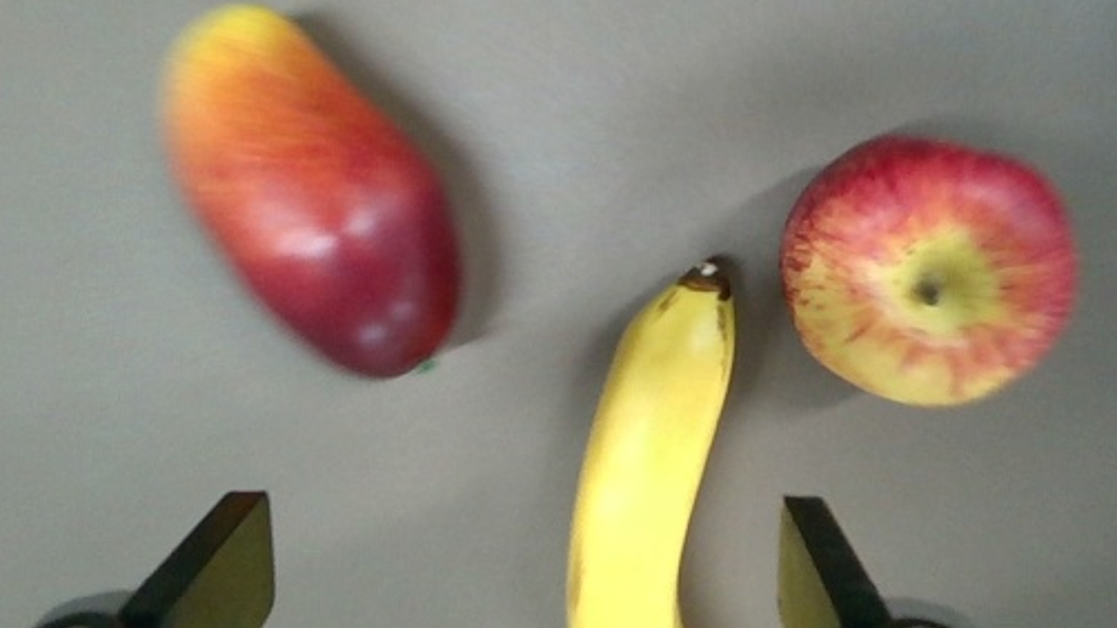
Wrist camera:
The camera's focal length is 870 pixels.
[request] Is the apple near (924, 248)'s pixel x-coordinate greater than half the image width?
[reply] yes
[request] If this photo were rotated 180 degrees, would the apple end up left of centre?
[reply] yes
